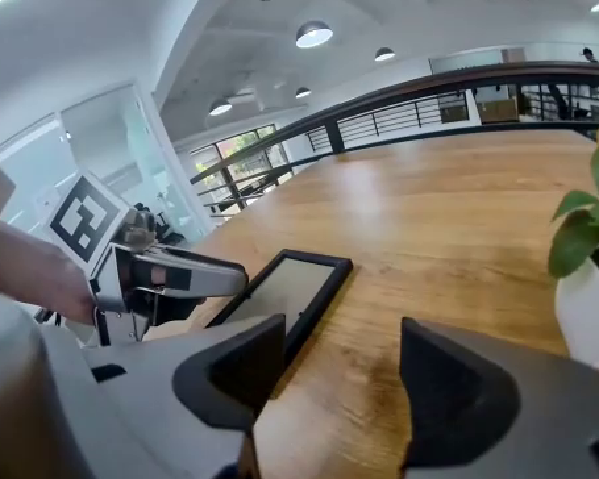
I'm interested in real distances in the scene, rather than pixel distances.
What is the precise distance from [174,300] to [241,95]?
5.37 metres

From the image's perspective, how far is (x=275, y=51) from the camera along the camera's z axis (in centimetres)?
324.8

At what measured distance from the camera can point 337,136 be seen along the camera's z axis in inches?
35.96

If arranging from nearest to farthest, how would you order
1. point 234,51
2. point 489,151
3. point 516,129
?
point 489,151
point 516,129
point 234,51

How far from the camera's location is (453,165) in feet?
1.03

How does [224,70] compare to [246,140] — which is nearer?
[224,70]

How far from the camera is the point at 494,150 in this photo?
293 millimetres

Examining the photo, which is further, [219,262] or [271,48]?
[271,48]

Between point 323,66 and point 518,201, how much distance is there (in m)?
5.92

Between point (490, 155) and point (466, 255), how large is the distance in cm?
33.8

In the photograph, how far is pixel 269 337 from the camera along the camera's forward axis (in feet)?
0.28

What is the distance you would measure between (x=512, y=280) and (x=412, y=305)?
9.1 cm

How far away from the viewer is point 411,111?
4.05 metres

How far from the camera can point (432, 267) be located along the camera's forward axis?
0.16 meters

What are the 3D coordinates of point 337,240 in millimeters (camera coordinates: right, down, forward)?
(52, 1, 272)

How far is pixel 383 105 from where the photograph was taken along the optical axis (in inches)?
26.54

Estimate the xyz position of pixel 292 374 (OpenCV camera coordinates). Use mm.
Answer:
(-9, 107, 145)

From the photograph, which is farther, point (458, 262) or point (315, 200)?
point (315, 200)

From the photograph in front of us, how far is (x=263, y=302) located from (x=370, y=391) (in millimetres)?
141

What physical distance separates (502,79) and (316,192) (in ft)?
2.48

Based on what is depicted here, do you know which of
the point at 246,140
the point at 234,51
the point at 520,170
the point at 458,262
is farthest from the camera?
the point at 246,140

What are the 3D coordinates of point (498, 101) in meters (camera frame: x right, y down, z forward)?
(4.587, -3.292, 2.588)

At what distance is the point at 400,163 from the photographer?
431 mm
